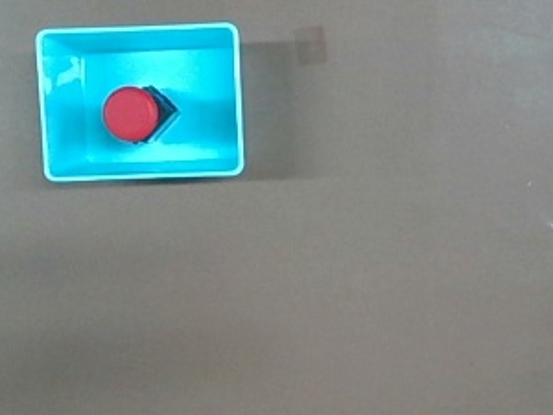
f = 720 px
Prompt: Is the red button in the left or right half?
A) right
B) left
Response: B) left

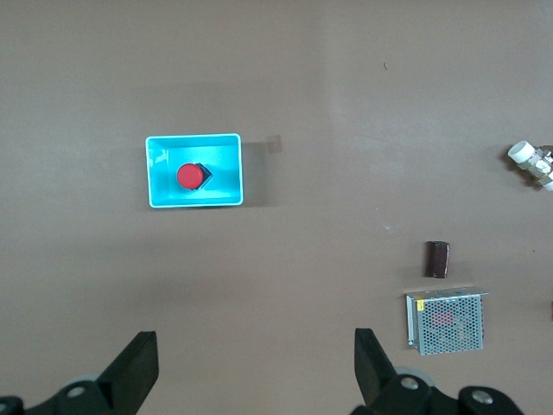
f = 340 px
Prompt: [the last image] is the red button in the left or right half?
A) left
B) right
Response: A) left

